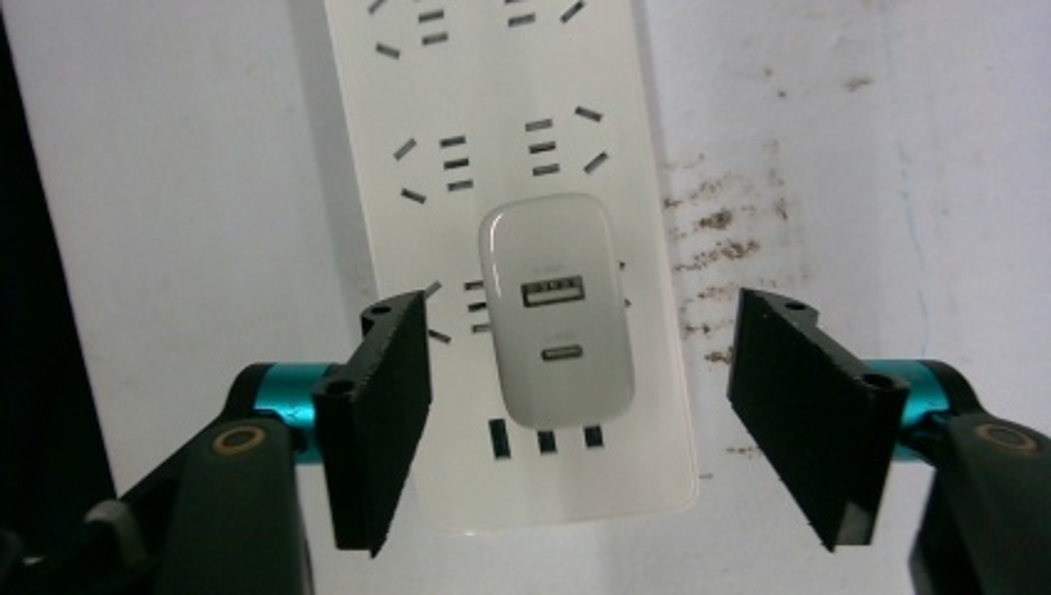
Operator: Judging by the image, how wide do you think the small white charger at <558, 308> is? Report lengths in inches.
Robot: Approximately 1.4 inches.
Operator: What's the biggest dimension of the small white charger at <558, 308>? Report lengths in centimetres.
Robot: 6.2 centimetres or so.
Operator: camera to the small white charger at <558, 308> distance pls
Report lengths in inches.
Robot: Estimated at 5.6 inches.
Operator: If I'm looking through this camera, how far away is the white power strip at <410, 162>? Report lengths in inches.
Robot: Somewhere near 6.2 inches.
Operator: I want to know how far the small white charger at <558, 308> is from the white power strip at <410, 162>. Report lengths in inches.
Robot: Looks like 2.5 inches.
